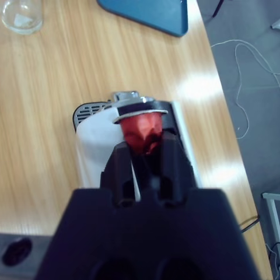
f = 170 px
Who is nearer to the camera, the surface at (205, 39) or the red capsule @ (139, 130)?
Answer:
The red capsule @ (139, 130).
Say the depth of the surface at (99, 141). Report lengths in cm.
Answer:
About 13.5 cm.
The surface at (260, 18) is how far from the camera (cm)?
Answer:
About 203.4 cm.
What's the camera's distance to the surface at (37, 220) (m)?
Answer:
About 0.275 m.
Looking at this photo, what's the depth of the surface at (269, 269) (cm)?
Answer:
About 44.0 cm.
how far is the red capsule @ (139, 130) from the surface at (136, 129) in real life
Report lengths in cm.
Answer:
About 0.2 cm.
